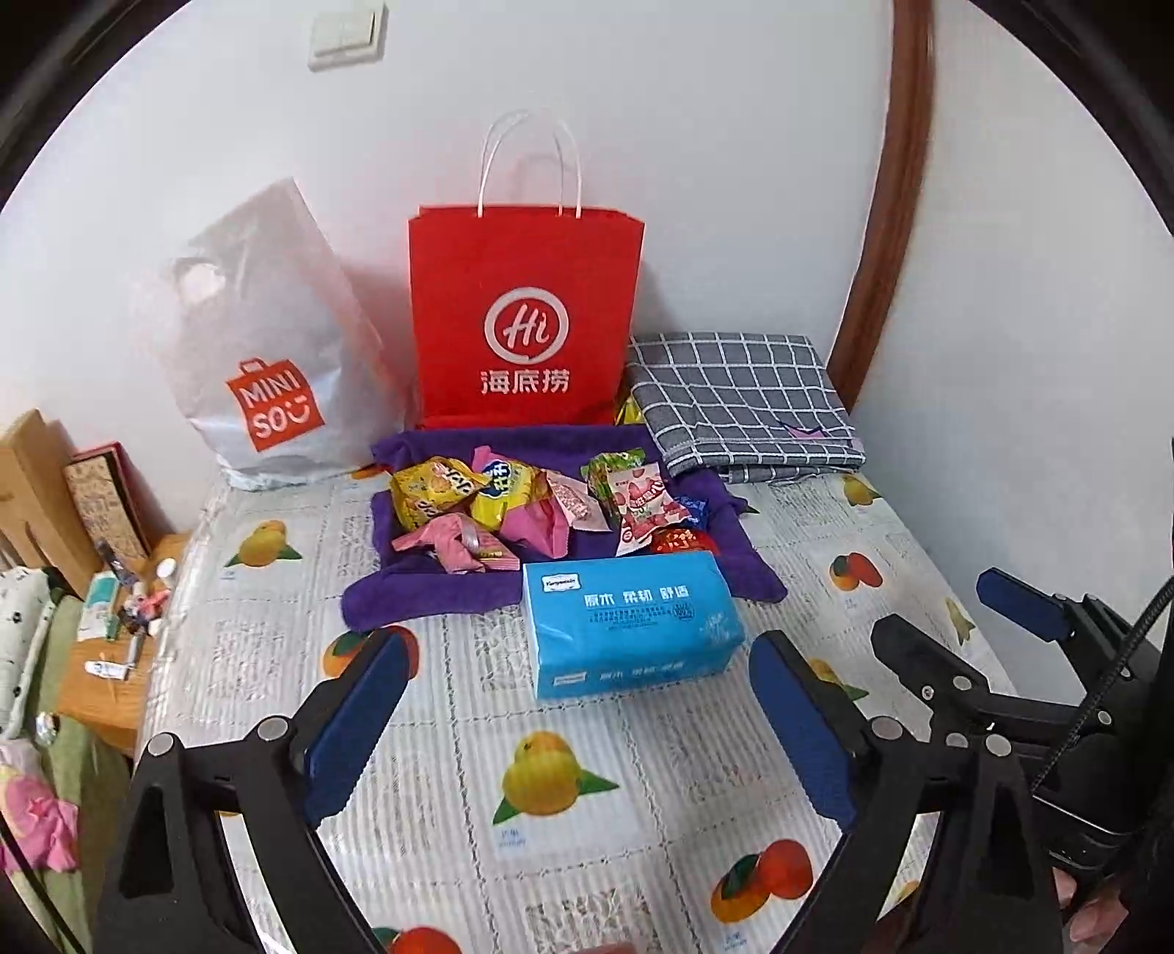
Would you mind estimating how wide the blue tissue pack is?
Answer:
About 101 millimeters.
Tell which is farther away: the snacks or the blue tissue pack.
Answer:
The snacks.
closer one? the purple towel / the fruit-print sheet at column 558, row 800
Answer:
The fruit-print sheet.
